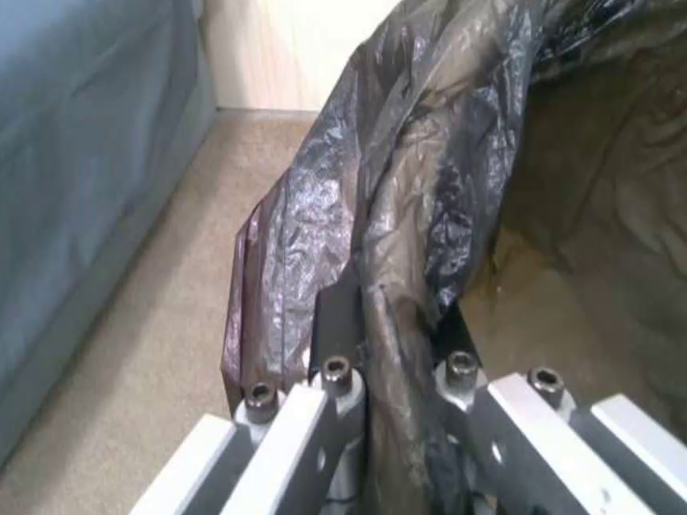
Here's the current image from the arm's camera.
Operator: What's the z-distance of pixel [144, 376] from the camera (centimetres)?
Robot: It's roughly 47.5 centimetres from the lens.
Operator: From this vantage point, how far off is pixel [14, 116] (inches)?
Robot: The depth is 14.1 inches.
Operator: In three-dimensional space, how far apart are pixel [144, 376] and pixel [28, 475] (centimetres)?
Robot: Just about 13.0 centimetres.
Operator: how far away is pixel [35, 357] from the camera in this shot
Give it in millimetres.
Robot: Looks like 434 millimetres.
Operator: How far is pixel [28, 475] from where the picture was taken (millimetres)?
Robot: 410 millimetres, roughly.
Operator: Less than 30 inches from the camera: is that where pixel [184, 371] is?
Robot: yes
